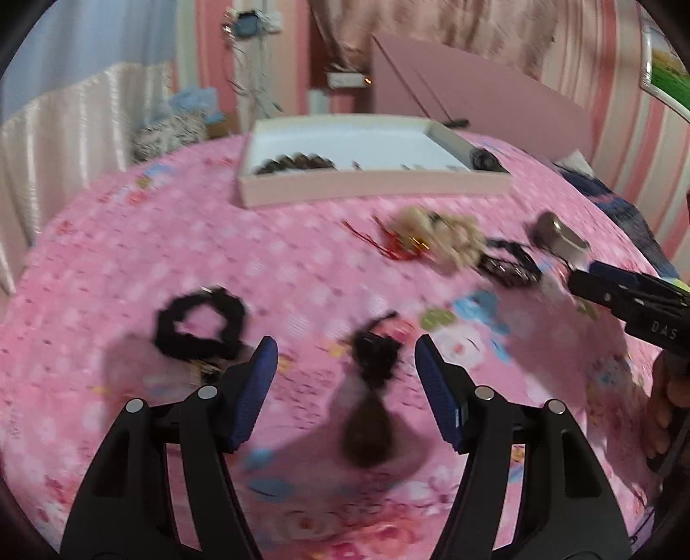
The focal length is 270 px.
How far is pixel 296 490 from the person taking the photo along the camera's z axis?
0.091 metres

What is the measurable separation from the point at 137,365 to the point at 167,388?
0.032 metres

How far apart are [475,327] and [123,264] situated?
0.296 meters

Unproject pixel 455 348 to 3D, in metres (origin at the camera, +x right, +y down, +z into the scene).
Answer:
(0.067, 0.045, 0.149)

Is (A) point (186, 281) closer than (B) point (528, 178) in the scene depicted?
Yes

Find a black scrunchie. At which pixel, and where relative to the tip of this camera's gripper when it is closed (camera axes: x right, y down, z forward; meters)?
[199,323], offset (-0.095, -0.003, 0.024)

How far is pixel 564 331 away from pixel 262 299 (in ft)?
0.752

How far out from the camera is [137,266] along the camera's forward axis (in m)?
0.185

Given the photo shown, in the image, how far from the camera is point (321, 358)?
5.67 inches

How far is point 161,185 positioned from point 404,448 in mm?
387

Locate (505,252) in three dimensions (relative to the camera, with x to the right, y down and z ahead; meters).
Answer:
(0.151, -0.021, 0.219)

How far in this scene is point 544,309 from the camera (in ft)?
0.552

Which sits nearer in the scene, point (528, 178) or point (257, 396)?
point (257, 396)

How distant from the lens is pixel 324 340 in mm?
153

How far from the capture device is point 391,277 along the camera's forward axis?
0.621 feet

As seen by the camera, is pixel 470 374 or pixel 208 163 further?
pixel 208 163

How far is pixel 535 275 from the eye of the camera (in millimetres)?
184

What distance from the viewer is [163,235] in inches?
8.49
